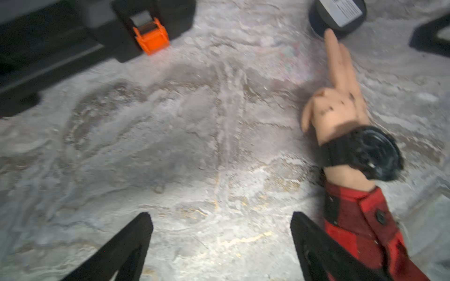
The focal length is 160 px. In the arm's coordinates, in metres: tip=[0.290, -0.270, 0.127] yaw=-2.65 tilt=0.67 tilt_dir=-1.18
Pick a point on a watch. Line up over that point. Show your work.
Watch: at (366, 149)
Where the gripper would land: (214, 192)
Gap right in the image: about 0.145 m
Gap up in the image: about 0.046 m
Image right, in the arm's axes = (cos(yaw), sin(yaw)) = (cos(-2.65), sin(-2.65)) = (-0.882, -0.472)
Image up, in the arm's axes = (-sin(yaw), cos(yaw)) = (0.472, -0.882)
Move = gap right * image right + gap up * image up = 0.145 * (-0.882, -0.472) + 0.046 * (0.472, -0.882) = (-0.106, -0.109) m
Target = tip + move = (0.290, -0.270) + (-0.106, -0.109) = (0.184, -0.379) m
Distance to move = sqrt((-0.106)^2 + (-0.109)^2) = 0.152 m
Lined up to begin with (within 0.02 m)? 0.152 >= 0.02, so no
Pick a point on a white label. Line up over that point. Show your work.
White label: at (343, 10)
Where the gripper would land: (214, 192)
Gap right in the image: about 0.195 m
Gap up in the image: about 0.253 m
Image right, in the arm's axes = (cos(yaw), sin(yaw)) = (cos(-2.65), sin(-2.65)) = (-0.882, -0.472)
Image up, in the arm's axes = (-sin(yaw), cos(yaw)) = (0.472, -0.882)
Move = gap right * image right + gap up * image up = 0.195 * (-0.882, -0.472) + 0.253 * (0.472, -0.882) = (-0.053, -0.315) m
Target = tip + move = (0.290, -0.270) + (-0.053, -0.315) = (0.237, -0.585) m
Distance to move = sqrt((-0.053)^2 + (-0.315)^2) = 0.319 m
Lined up to begin with (within 0.02 m)? 0.319 >= 0.02, so no
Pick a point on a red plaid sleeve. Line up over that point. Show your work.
Red plaid sleeve: at (360, 223)
Where the gripper would land: (214, 192)
Gap right in the image: about 0.146 m
Gap up in the image: about -0.022 m
Image right, in the arm's axes = (cos(yaw), sin(yaw)) = (cos(-2.65), sin(-2.65)) = (-0.882, -0.472)
Image up, in the arm's axes = (-sin(yaw), cos(yaw)) = (0.472, -0.882)
Move = gap right * image right + gap up * image up = 0.146 * (-0.882, -0.472) + (-0.022) * (0.472, -0.882) = (-0.139, -0.050) m
Target = tip + move = (0.290, -0.270) + (-0.139, -0.050) = (0.151, -0.320) m
Distance to move = sqrt((-0.139)^2 + (-0.050)^2) = 0.148 m
Lined up to begin with (within 0.02 m)? 0.148 >= 0.02, so no
